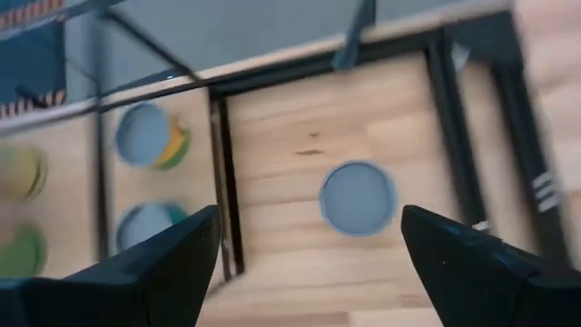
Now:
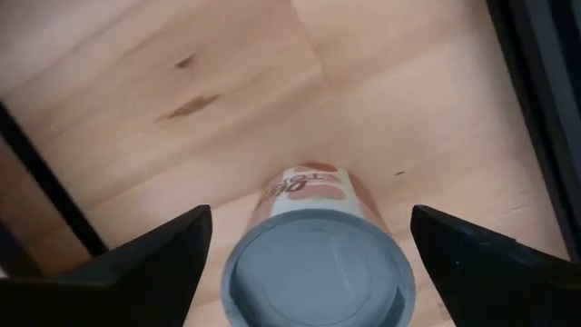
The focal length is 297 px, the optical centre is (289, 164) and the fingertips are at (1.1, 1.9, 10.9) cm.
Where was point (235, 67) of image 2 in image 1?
[334, 143]
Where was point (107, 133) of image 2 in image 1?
[268, 150]
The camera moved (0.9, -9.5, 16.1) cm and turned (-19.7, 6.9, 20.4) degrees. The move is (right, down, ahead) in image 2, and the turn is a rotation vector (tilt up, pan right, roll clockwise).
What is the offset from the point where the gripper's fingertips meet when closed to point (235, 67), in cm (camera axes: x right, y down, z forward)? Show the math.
In image 1: (334, 143)
Lens distortion: small
Corrected for the turn = (334, 143) rotated by (19.7, -6.9, -20.4) degrees = (271, 27)
Shift in y = 27 − 67 = -40 px
Pixels from centre = 27 − 164 = -137 px
Depth = (focal length × move down − pixels from centre × move ahead) ÷ shift = (297 × (-9.5) − (-137) × 16.1) ÷ (-40) = (-2821.5 − (-2205.7)) ÷ (-40) = -615.8 ÷ (-40) = 15.4 cm
Right of the camera = (x − centre x) × depth ÷ focal length = (235 − 289) × 15.4 ÷ 297 = -2.8 cm
Down from the camera = (y − centre y) × depth ÷ focal length = (67 − 164) × 15.4 ÷ 297 = -5.0 cm
From the fingertips = (right, down, depth) − fingertips = (-2.8, -5.0, 15.4) − (1.1, 1.9, 10.9) = (-3.9, -6.9, 4.5) cm
Between the fingers? no
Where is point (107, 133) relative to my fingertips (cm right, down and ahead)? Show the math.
In image 1: (268, 150)
Lens distortion: small
Corrected for the turn = (268, 150) rotated by (19.7, -6.9, -20.4) degrees = (206, 59)
Shift in x = 206 − 107 = 99 px
Pixels from centre = 206 − 289 = -83 px
Depth = (focal length × move right − pixels from centre × move ahead) ÷ shift = (297 × 0.9 − (-83) × 16.1) ÷ 99 = (267.3 − (-1336.3)) ÷ 99 = 1603.6 ÷ 99 = 16.2 cm
Right of the camera = (x − centre x) × depth ÷ focal length = (107 − 289) × 16.2 ÷ 297 = -9.9 cm
Down from the camera = (y − centre y) × depth ÷ focal length = (133 − 164) × 16.2 ÷ 297 = -1.7 cm
From the fingertips = (right, down, depth) − fingertips = (-9.9, -1.7, 16.2) − (1.1, 1.9, 10.9) = (-11.0, -3.6, 5.3) cm
Between the fingers? no
